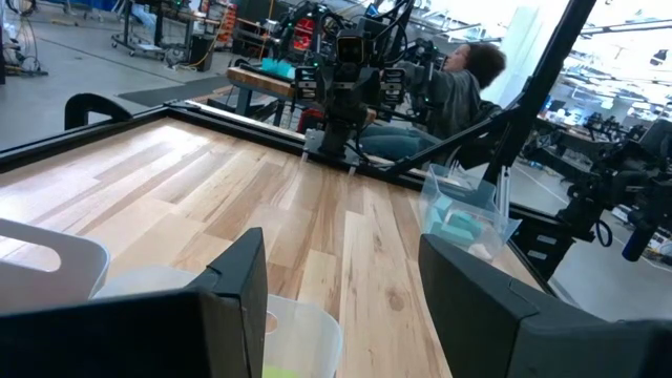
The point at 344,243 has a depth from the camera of 18.7 in.
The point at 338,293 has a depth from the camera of 14.7 in.
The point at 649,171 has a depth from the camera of 27.3 in.
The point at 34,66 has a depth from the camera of 129.6 in.
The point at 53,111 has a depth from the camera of 102.5 in.
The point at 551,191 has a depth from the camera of 173.9 in.
